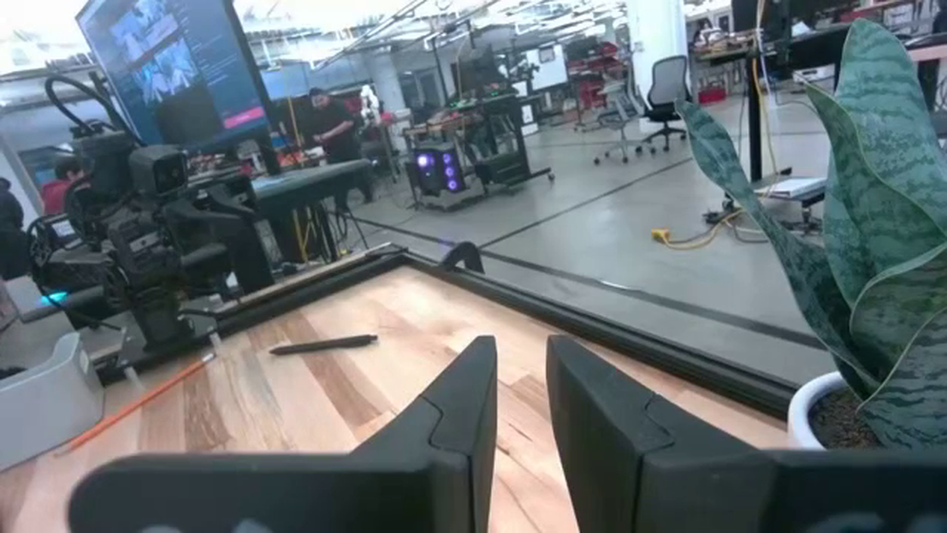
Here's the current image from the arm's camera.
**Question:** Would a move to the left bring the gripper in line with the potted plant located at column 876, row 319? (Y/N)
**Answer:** N

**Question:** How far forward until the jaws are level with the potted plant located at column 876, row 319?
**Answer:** 2.4 inches

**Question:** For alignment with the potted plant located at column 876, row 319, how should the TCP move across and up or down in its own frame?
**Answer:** 5.4 inches right, then 0.9 inches down

